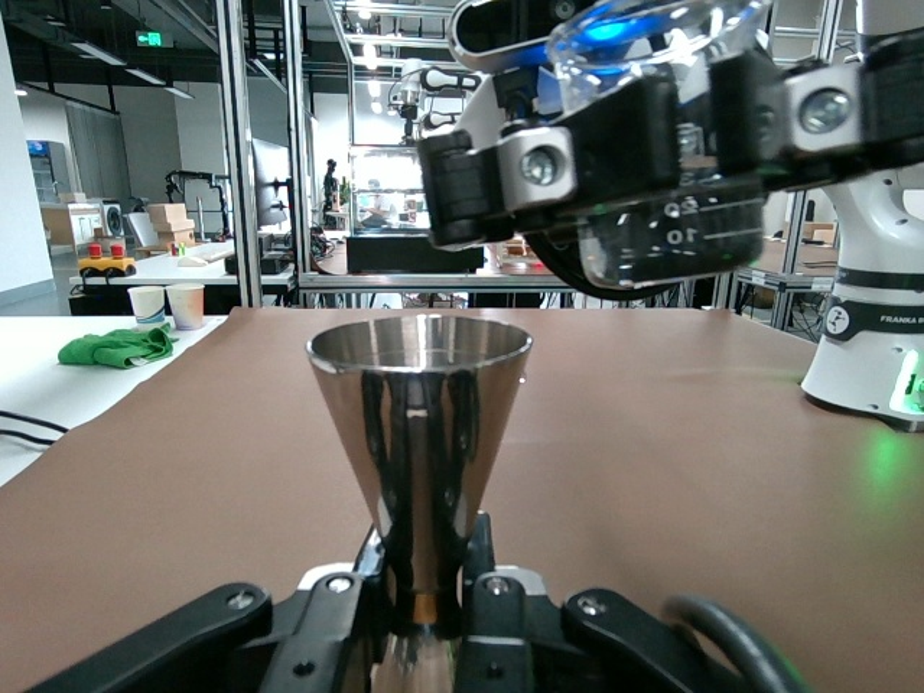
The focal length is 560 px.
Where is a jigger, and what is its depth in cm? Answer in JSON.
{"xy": [419, 389], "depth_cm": 10.4}
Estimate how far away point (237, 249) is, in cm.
127.4
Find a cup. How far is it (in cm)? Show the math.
Location: (188, 296)
Endpoints: (185, 283), (185, 328)
Size in pixels = 328 - 283 = 45 px
Actual size: about 9.3 cm
Depth = focal length * actual size / size in pixels = 560 * 9.3 / 45 = 115.7 cm
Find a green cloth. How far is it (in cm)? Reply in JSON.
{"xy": [123, 347], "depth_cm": 94.5}
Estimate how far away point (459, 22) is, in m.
0.21
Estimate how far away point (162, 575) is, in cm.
40.5
